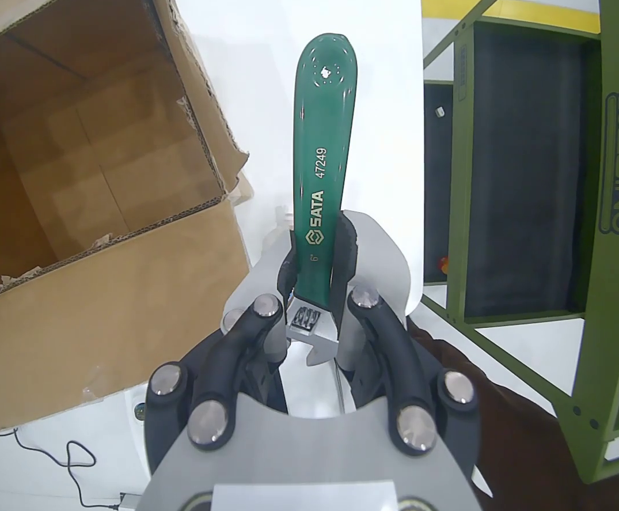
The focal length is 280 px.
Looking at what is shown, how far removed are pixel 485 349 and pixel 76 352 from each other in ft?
1.987

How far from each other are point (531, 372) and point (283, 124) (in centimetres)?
53.3

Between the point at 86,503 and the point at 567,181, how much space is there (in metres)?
2.151

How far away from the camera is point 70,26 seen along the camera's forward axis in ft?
0.815

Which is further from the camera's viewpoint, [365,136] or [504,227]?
[504,227]

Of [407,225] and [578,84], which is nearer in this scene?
[407,225]

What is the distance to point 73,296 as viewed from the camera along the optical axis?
0.719 ft

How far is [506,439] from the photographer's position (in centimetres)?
47.9

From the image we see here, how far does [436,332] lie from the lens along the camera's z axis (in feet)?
3.886

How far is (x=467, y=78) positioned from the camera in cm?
50.8

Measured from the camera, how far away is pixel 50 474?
45.94 inches

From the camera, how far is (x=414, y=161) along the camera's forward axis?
39.1 centimetres

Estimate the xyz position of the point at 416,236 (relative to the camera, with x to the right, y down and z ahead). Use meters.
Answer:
(0.161, -0.029, 0.414)

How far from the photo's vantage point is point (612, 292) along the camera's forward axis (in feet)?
0.933

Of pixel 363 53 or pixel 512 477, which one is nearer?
pixel 363 53

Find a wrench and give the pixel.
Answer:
(324, 132)

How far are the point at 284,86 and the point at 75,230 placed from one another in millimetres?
363

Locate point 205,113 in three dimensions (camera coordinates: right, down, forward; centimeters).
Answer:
(-8.6, -11.4, 21.5)
